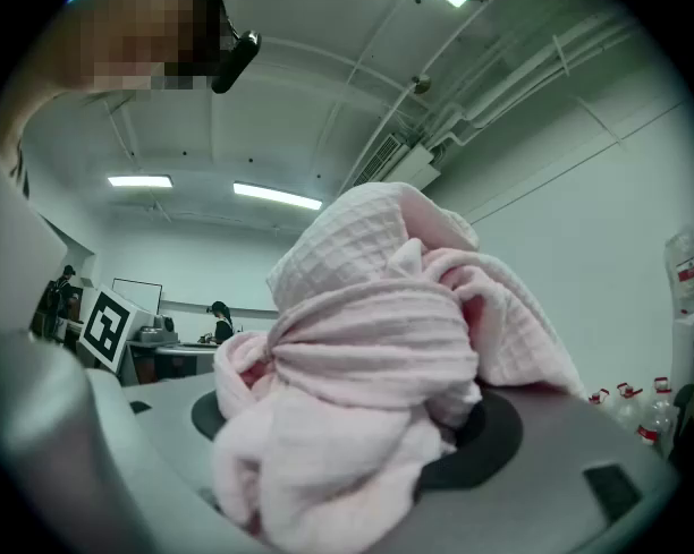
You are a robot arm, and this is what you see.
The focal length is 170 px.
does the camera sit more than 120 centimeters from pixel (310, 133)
Yep
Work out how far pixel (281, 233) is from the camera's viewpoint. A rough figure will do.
Around 356 centimeters.
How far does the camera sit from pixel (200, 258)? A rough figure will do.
271 centimeters or so.
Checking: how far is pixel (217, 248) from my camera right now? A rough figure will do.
290 centimeters.
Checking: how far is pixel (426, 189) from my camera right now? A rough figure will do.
I'd say 224 centimeters.
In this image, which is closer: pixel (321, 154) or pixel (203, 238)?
It looks like pixel (321, 154) is nearer.
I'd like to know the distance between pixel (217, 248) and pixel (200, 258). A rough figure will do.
approx 39 centimeters
